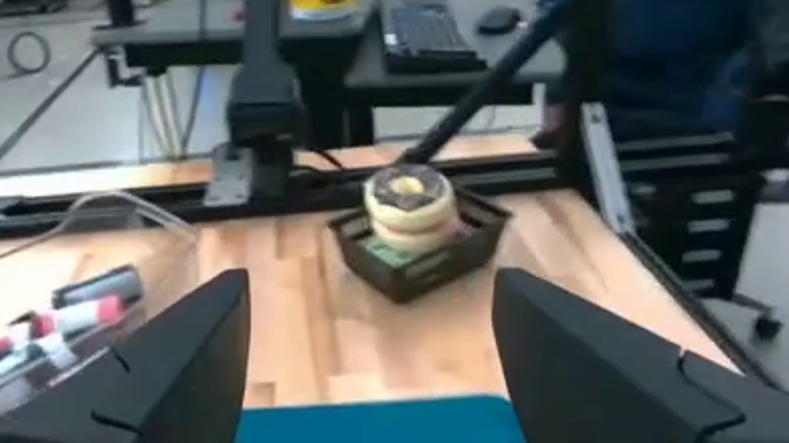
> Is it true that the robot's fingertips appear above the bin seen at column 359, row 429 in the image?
Yes.
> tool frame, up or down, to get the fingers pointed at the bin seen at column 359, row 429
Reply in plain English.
Go down.
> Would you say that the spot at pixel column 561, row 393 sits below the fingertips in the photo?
Yes.
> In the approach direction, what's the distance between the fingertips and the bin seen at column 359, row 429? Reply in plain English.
That'd be 0.24 m.
